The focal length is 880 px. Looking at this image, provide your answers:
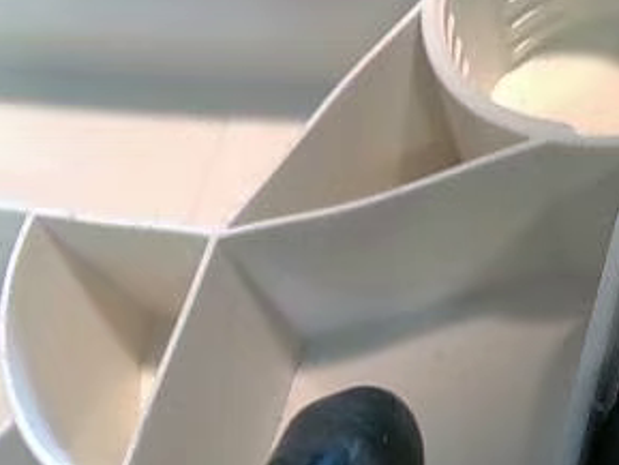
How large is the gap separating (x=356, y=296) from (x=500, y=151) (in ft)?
0.107

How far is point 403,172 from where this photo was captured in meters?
0.147

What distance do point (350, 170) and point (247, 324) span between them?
2.9cm

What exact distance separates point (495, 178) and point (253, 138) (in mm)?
70

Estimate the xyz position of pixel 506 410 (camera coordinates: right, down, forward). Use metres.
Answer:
(0.028, 0.025, 0.117)

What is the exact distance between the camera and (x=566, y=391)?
113 millimetres

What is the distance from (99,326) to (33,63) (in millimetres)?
80

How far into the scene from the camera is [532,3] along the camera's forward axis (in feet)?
0.513

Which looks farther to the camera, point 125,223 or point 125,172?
point 125,172

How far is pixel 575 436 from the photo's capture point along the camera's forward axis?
9.0cm

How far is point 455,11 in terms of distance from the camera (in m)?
0.145

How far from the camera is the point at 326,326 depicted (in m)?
0.140

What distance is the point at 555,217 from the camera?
0.121m

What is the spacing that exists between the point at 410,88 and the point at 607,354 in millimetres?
63

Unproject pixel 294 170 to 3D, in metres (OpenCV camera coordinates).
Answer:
(-0.002, -0.009, 0.136)

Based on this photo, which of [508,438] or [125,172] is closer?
[508,438]

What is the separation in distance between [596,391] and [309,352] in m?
0.054

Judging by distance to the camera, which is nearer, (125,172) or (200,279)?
(200,279)

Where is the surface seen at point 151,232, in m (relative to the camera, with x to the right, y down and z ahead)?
(-0.024, 0.000, 0.136)

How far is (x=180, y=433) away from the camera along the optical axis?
0.121m

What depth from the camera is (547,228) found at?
0.406 feet
